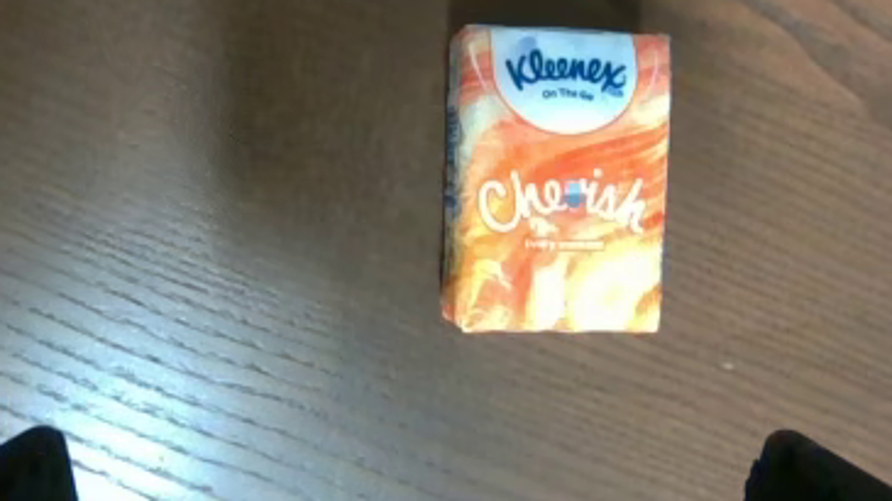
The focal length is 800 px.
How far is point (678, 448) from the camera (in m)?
0.229
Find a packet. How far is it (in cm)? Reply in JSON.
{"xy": [558, 94], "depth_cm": 19.0}
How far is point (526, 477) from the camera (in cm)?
22.3
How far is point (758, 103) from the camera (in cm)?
22.9
